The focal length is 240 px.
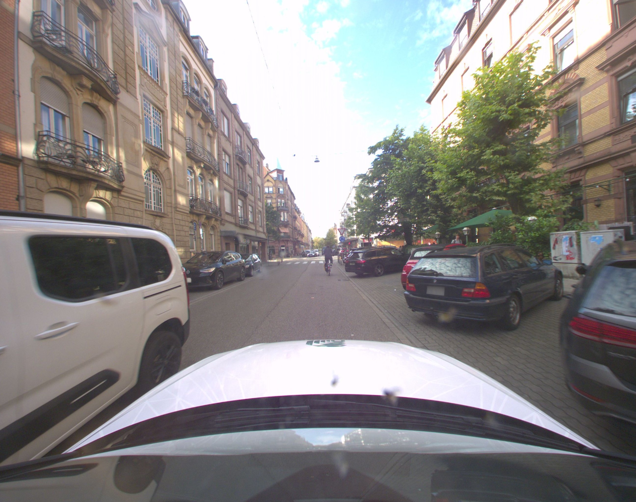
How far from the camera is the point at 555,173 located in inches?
369

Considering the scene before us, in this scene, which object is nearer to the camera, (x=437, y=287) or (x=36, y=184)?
(x=437, y=287)

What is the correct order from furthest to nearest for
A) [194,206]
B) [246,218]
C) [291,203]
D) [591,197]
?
[291,203]
[246,218]
[194,206]
[591,197]

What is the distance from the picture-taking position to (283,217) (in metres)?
57.5

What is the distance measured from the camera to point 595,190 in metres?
10.1

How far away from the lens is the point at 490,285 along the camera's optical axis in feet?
12.4

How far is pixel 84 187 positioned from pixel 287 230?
50.4m

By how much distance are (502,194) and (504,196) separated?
0.19 meters

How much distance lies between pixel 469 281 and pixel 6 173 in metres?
11.4

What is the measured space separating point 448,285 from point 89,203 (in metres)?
12.0

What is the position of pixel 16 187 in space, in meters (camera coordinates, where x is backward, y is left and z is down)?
(-6.51, 8.39, -1.67)

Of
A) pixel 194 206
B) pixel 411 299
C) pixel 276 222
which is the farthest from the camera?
pixel 276 222

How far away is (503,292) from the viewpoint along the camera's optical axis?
387 centimetres

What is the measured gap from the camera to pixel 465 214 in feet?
63.2

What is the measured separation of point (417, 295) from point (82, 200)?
36.6ft

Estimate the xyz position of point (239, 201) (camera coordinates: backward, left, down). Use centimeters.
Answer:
(-2514, 875, -502)

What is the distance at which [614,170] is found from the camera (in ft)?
30.9

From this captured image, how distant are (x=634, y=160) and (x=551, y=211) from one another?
9.17 feet

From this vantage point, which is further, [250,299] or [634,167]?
[634,167]

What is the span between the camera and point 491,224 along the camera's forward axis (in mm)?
10264

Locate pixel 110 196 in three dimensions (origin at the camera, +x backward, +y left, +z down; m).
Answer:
(-9.41, 8.37, -2.07)

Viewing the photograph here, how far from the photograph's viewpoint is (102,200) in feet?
30.0
